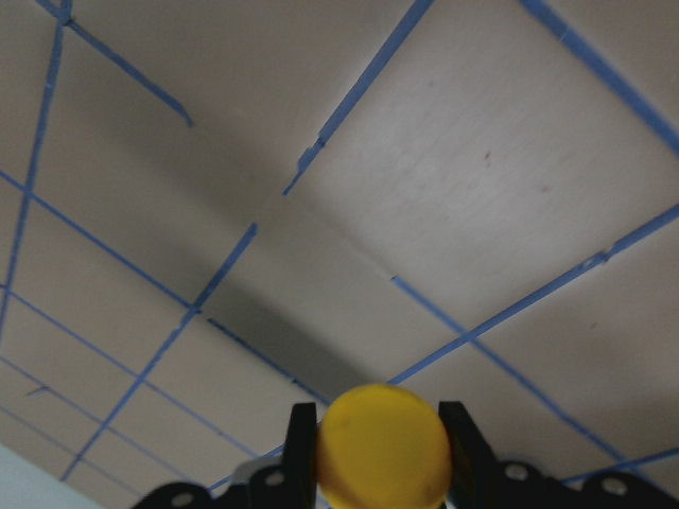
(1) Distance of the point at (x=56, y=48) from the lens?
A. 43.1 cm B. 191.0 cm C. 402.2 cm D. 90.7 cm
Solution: A
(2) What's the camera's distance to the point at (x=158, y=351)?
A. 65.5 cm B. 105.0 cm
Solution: A
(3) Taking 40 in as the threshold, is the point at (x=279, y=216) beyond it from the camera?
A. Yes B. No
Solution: B
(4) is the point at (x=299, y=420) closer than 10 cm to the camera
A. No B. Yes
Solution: A
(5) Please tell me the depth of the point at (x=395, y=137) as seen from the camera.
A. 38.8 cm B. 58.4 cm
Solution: A
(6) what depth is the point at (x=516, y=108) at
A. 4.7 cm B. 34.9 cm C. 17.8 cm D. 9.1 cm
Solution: B
